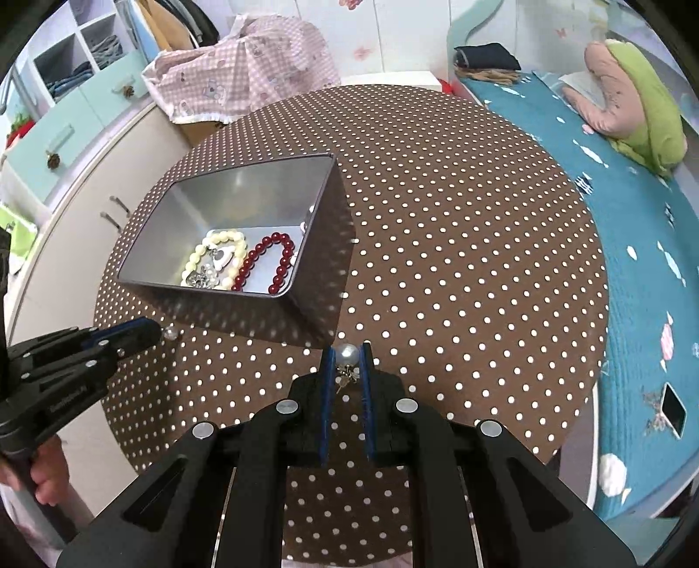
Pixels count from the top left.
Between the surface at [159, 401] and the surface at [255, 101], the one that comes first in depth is the surface at [159, 401].
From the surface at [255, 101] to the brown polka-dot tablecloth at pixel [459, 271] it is 89 cm.
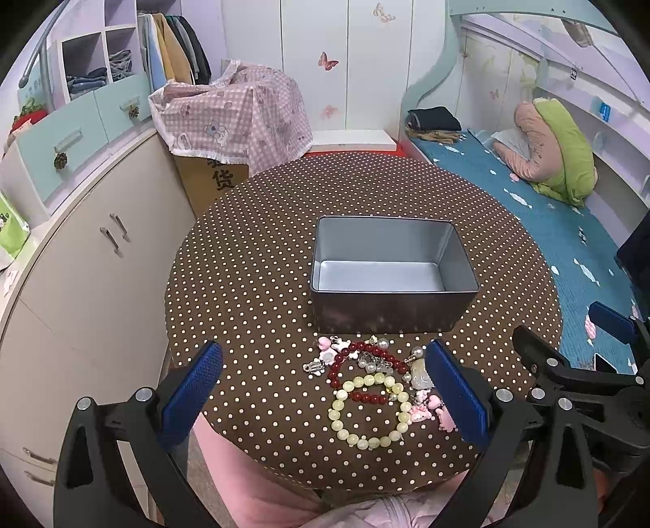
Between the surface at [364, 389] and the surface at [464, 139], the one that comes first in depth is the surface at [364, 389].
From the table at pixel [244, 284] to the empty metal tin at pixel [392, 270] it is 17 cm.
